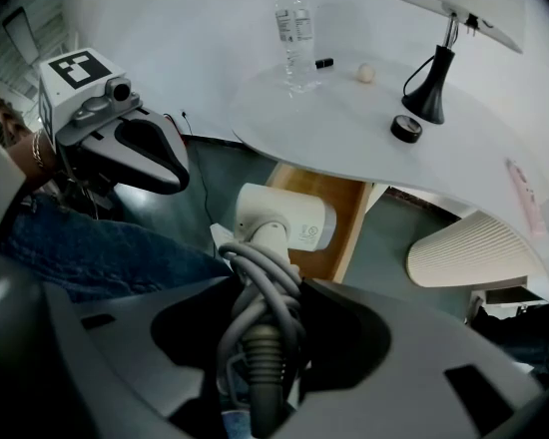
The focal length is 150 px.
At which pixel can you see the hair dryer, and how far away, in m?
(283, 218), 0.144 m

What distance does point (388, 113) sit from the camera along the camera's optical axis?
0.194 m

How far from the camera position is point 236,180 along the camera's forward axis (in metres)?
1.283

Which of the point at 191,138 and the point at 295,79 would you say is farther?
the point at 191,138

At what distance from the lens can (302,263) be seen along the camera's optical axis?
36.7 centimetres

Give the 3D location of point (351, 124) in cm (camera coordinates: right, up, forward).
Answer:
(12.5, 15.0, 19.9)

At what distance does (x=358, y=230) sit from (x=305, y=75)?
0.325 m

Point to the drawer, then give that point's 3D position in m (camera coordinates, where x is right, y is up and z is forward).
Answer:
(339,203), at (0.182, 0.044, 0.399)

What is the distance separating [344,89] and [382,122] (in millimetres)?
133

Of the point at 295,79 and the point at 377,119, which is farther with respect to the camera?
the point at 295,79

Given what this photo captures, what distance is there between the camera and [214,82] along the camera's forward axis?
73.2cm

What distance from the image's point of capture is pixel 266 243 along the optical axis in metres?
0.117

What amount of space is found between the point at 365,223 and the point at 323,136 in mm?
884

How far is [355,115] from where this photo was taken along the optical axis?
205mm

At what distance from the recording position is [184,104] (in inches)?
41.04

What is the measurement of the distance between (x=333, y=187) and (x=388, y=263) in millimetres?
739

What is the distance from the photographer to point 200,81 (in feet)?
2.460

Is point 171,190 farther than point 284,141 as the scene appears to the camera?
No

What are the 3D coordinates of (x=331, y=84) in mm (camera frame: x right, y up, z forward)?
(134, 306, 256)
